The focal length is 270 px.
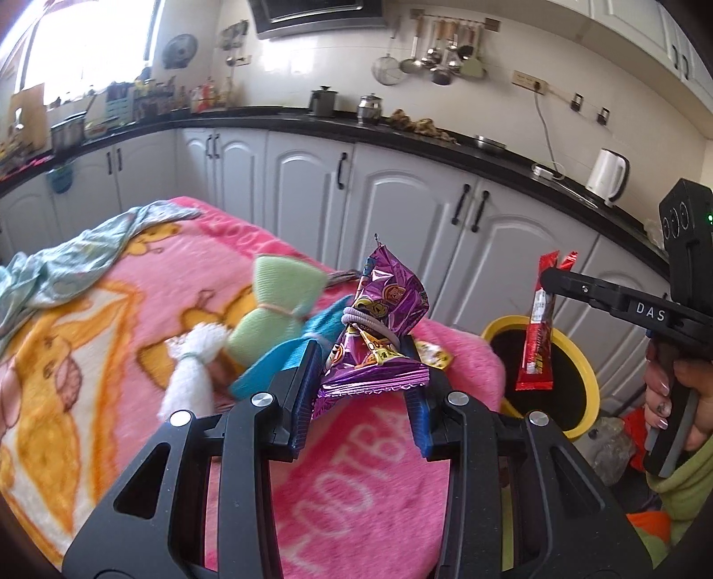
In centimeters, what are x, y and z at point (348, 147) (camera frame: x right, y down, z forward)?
(-2.5, -43.6, 80.5)

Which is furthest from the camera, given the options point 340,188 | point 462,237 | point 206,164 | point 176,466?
point 206,164

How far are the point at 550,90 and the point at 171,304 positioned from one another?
146.6 centimetres

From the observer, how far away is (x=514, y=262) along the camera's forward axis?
0.713 meters

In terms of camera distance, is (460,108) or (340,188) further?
(460,108)

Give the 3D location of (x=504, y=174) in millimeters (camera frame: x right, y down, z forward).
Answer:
(388, -284, 603)

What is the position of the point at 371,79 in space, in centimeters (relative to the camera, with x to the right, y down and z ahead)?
(7.9, -104.3, 111.9)

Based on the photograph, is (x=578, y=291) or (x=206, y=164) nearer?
(x=578, y=291)

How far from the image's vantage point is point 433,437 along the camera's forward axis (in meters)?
0.065

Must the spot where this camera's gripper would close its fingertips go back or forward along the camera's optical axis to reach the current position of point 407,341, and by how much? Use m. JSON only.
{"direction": "back", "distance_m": 0.022}

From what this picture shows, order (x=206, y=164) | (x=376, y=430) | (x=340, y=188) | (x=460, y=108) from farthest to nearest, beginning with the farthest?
(x=206, y=164)
(x=460, y=108)
(x=340, y=188)
(x=376, y=430)

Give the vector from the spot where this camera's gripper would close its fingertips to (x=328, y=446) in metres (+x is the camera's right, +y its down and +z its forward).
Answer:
(-0.024, 0.104, 0.073)

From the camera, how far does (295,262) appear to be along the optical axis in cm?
30.1

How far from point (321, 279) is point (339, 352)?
0.689ft

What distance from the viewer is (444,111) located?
1.049 metres

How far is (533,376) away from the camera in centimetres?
16.9

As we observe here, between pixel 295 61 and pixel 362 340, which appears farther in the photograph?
pixel 295 61

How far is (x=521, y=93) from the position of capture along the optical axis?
825 millimetres

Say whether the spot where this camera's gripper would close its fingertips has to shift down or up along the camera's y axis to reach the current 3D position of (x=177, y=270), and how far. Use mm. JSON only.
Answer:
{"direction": "up", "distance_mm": 55}

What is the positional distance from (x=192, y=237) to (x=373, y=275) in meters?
0.454

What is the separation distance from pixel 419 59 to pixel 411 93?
18.8 centimetres

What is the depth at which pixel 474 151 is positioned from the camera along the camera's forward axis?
0.823 meters

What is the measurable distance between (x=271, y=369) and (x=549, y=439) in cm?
21.6

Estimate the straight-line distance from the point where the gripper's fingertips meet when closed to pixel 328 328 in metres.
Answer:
0.117

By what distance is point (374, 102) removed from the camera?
97.2 centimetres

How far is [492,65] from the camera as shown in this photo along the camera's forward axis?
0.822m

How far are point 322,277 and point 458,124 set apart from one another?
1153mm
